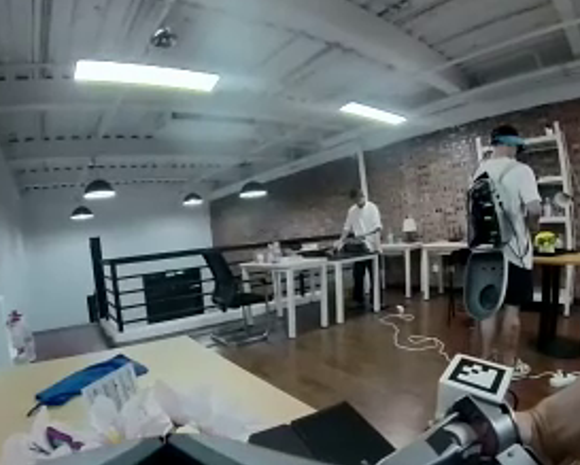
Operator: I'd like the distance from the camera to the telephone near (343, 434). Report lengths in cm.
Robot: 29.6
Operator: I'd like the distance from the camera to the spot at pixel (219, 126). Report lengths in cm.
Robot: 436.9
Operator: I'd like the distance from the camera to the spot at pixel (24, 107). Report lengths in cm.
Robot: 234.5
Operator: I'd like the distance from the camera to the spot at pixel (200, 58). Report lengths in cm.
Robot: 308.5
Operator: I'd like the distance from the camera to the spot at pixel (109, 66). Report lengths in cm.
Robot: 186.3
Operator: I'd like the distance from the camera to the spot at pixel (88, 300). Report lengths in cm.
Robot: 405.4
